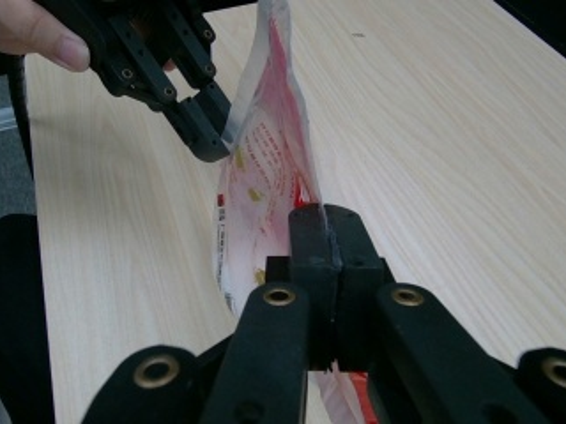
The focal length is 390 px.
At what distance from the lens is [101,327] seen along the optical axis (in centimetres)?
27.4

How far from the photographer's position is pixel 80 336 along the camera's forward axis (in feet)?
0.888

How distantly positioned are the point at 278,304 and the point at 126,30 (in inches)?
7.44

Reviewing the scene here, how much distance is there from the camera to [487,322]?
0.282 m

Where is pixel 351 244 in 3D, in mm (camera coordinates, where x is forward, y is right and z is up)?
(88, 16, -8)

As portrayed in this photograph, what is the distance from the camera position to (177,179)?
1.134 ft

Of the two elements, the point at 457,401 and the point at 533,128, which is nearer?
the point at 457,401

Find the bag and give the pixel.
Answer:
[267,159]

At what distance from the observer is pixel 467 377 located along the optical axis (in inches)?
2.11

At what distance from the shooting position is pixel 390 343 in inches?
2.65

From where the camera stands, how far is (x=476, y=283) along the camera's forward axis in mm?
298

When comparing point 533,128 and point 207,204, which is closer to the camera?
point 207,204

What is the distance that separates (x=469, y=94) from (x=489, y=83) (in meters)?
0.033

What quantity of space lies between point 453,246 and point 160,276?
237 mm

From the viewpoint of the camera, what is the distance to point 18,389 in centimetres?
33.0

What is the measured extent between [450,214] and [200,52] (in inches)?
9.46

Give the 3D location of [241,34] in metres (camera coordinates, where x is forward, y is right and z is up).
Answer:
(0.462, -0.050, 0.214)
